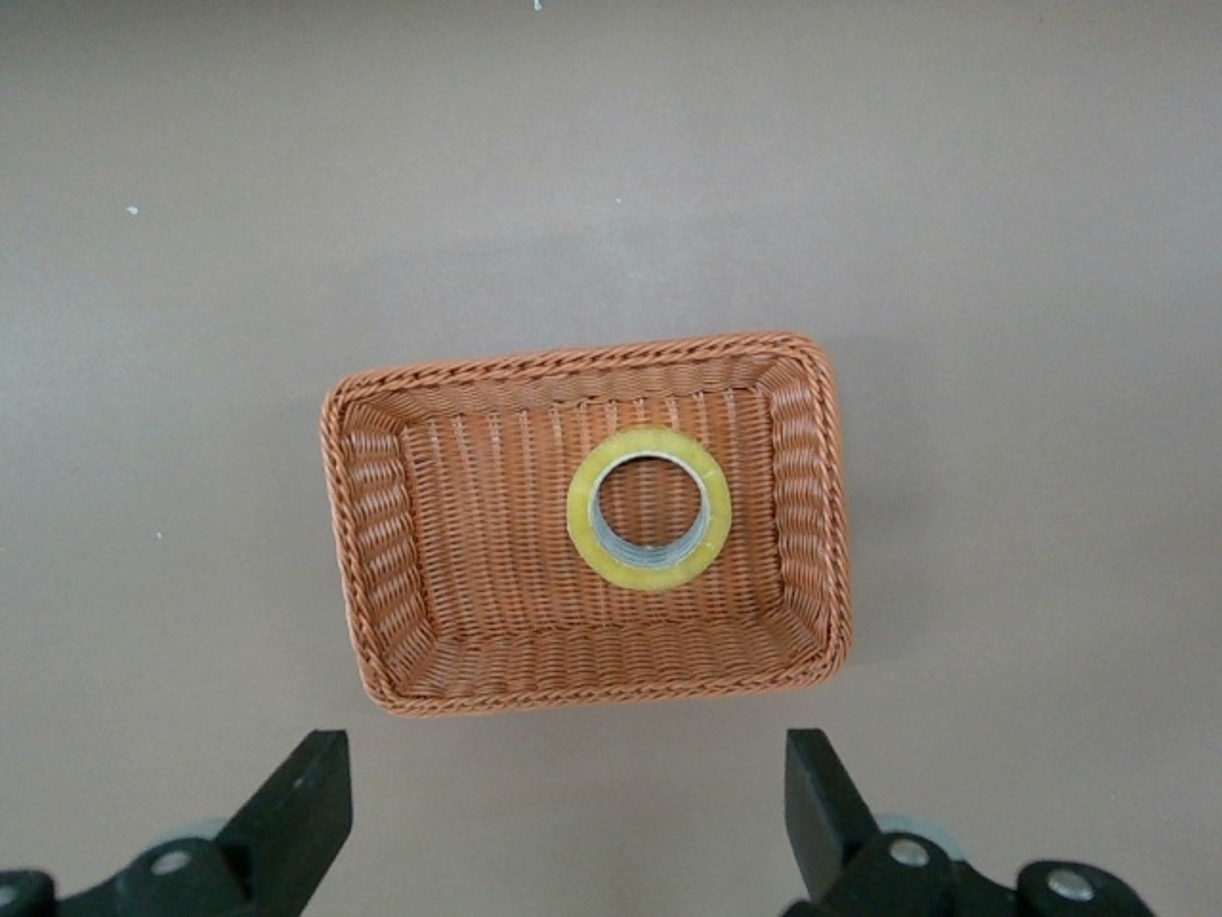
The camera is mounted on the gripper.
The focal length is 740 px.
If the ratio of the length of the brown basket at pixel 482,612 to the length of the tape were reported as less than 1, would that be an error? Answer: Yes
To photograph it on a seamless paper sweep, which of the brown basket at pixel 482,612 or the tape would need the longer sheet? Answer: The brown basket
